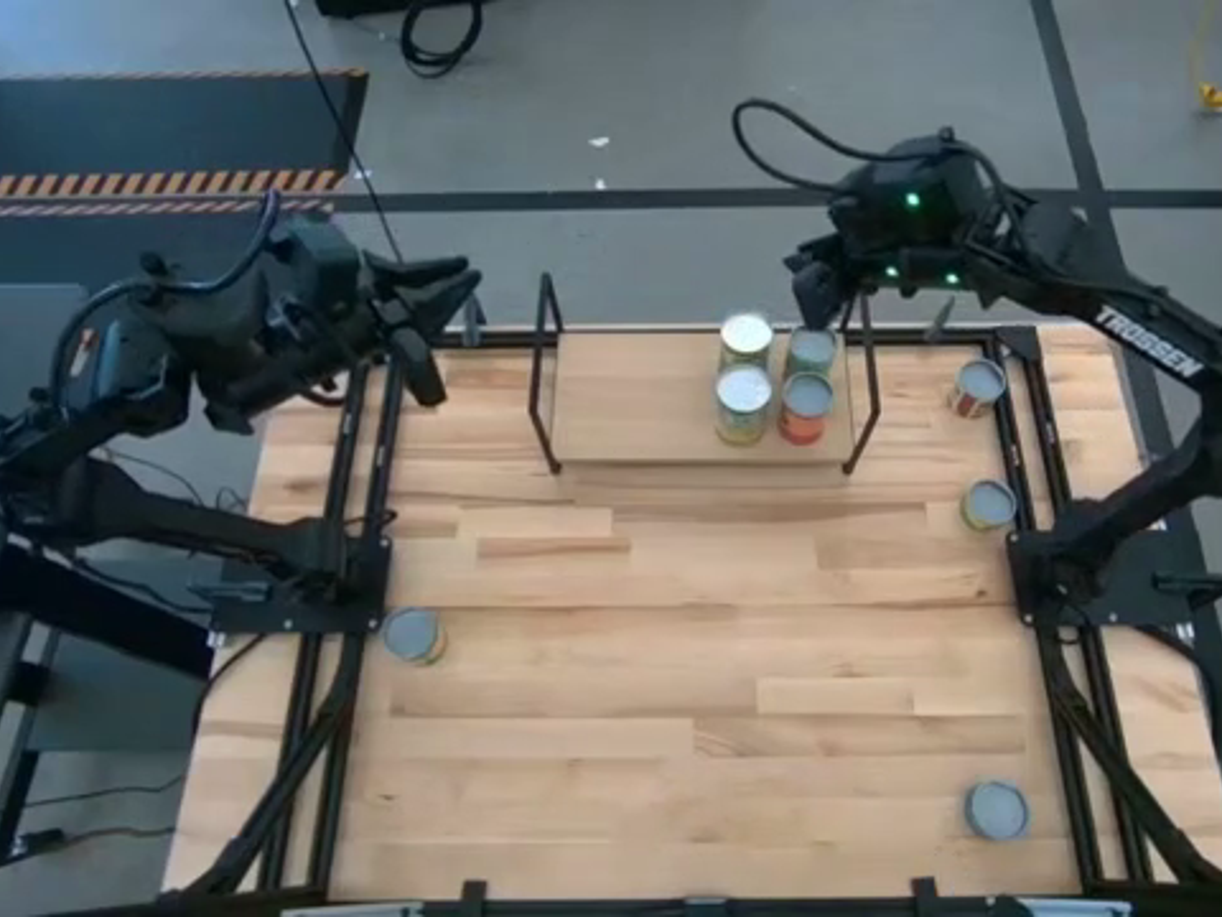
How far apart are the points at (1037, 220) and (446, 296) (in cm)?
46.2
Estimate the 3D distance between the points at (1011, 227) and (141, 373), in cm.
64.6
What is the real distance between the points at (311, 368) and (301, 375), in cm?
0.9
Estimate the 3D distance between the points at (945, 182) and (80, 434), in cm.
67.6
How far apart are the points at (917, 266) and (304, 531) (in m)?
0.700
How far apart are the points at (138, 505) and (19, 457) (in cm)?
15.0
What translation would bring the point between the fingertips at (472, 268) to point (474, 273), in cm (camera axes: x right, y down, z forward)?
0.5, 0.7, -1.2
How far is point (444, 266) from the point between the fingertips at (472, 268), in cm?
2.2
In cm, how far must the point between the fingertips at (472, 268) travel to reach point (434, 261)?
3.0
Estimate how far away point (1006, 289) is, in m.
0.638
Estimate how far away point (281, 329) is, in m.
0.572
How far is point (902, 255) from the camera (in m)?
0.703
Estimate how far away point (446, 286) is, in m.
0.623
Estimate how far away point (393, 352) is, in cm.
56.2
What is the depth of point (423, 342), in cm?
55.9
